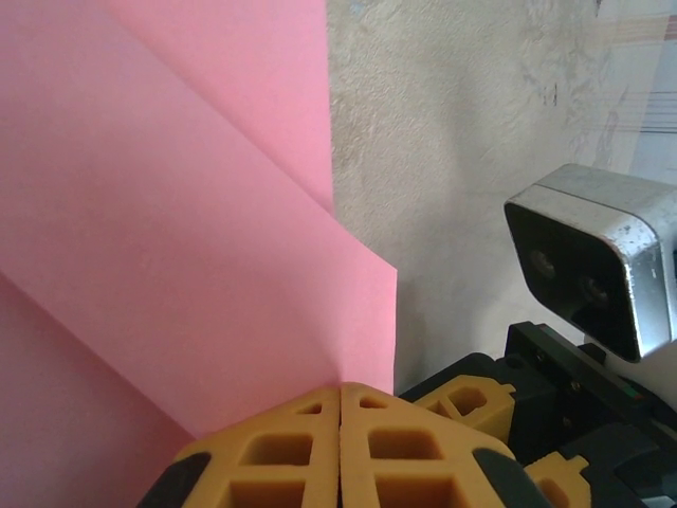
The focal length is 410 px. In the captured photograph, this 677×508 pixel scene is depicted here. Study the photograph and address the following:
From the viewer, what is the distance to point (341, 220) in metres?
0.104

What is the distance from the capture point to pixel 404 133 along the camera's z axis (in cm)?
11.6

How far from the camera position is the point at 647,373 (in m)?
0.130

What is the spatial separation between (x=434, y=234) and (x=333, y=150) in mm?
62

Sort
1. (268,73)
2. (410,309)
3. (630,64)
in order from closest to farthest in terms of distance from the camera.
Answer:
(268,73), (410,309), (630,64)

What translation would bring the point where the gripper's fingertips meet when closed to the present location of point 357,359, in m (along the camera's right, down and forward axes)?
(0.005, -0.008, 0.006)

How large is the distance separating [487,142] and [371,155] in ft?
0.245

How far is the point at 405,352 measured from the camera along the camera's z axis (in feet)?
0.486

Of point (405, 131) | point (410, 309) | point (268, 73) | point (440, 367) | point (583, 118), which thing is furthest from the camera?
point (583, 118)

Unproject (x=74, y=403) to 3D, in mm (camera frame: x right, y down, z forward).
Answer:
(-41, 24, 64)

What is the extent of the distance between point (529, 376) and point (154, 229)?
0.432 feet

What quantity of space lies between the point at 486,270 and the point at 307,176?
13.3cm

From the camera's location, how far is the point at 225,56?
6.5cm

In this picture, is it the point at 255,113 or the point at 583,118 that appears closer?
the point at 255,113

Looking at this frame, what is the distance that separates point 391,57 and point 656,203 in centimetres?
7.0

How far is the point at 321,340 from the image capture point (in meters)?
0.086

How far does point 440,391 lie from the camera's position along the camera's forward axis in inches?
5.49

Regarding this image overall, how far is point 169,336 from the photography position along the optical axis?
0.062m

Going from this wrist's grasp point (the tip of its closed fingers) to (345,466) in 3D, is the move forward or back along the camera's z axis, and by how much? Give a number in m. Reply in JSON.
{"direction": "back", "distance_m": 0.034}

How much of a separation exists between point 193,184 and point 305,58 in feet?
0.116

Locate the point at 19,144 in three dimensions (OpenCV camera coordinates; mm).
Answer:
(-36, -12, 47)

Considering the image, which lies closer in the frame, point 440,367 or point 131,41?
point 131,41

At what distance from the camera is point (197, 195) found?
6.1 cm

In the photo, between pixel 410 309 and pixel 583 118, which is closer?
pixel 410 309

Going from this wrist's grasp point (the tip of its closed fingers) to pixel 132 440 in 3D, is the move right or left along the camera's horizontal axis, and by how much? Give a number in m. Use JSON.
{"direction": "left", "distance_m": 0.036}

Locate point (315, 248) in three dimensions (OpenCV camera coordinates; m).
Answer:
(-0.004, -0.001, 0.081)

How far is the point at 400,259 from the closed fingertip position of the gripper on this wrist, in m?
0.052
